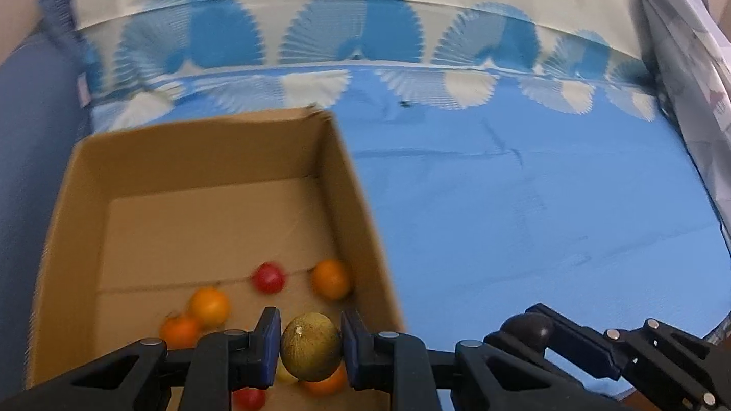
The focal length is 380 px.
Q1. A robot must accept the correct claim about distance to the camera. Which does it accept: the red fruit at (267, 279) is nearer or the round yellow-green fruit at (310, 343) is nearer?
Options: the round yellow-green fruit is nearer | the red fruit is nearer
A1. the round yellow-green fruit is nearer

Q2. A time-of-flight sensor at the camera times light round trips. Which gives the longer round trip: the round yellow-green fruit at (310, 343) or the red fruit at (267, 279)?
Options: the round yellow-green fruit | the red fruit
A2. the red fruit

